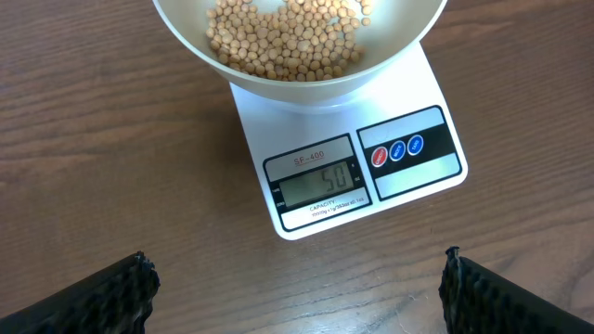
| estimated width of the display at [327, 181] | 1.9 cm. |
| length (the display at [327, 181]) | 5.1 cm. |
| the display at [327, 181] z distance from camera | 22.0 cm. |
